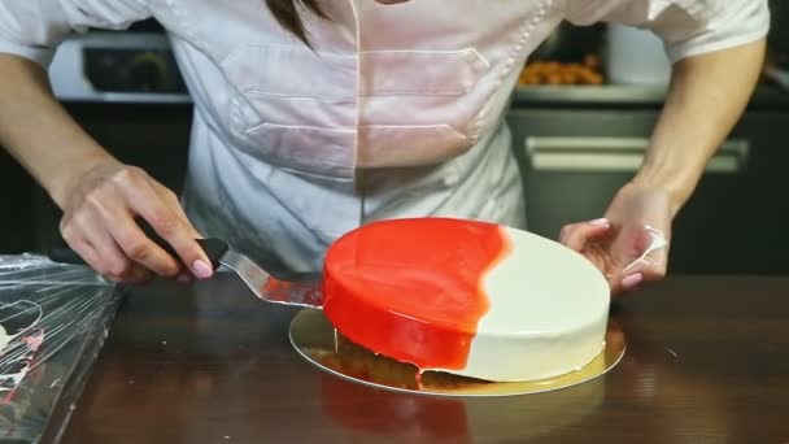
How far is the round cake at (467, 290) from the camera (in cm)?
69.5
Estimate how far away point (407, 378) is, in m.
0.692
